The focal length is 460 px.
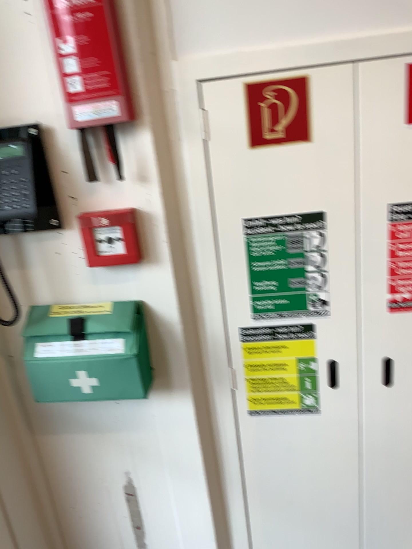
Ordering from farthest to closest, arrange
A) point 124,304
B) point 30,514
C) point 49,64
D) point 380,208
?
point 30,514
point 124,304
point 380,208
point 49,64

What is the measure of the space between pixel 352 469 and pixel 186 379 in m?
0.57

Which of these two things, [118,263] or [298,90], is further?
[118,263]

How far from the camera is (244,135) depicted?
1.08 meters

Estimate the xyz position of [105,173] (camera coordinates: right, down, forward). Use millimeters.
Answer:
(-241, -229, 1101)

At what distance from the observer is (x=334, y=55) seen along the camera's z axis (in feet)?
3.32

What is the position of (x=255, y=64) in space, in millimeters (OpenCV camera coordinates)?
(114, -461, 1030)

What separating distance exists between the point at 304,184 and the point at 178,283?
0.40 m

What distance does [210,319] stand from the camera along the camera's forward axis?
1.24 m

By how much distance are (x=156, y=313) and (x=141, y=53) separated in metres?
0.63

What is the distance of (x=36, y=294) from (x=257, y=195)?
0.64m

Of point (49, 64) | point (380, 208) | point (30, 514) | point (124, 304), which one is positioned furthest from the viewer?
point (30, 514)

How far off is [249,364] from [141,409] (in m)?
0.34

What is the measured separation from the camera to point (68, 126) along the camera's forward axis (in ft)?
3.47

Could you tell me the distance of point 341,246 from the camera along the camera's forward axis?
115cm

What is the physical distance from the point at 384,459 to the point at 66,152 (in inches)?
48.0

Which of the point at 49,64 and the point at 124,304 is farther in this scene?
the point at 124,304

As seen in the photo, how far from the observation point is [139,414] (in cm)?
132

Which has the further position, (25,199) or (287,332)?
(287,332)

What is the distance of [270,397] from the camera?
1.30 m

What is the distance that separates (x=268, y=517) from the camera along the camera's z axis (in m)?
1.44

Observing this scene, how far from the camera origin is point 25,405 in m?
1.34

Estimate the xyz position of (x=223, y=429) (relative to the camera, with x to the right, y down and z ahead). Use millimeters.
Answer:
(54, 478, 1358)
